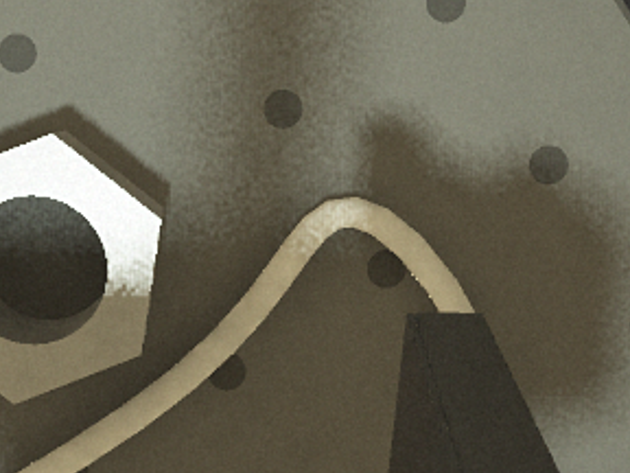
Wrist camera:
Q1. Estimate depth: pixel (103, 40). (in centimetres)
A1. 19.5 cm

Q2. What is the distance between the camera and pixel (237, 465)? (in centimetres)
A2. 20.7 cm

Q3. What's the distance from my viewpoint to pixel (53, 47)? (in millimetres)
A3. 195 mm

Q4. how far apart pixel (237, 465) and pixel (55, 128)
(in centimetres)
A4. 6.9 cm

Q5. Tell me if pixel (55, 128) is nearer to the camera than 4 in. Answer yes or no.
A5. no

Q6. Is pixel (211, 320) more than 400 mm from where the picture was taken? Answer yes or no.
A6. no

